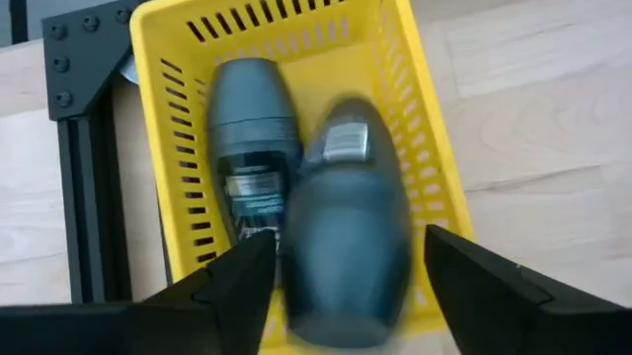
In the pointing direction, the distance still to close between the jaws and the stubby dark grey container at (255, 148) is 0.043 m.
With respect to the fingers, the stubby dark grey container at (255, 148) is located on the left.
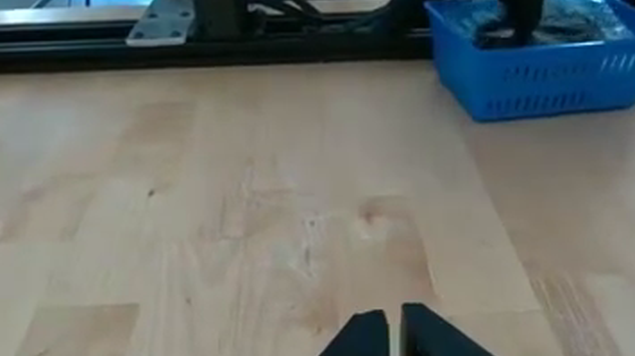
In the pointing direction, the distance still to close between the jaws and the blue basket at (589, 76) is 0.314 m.
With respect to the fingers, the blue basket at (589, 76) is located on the right.
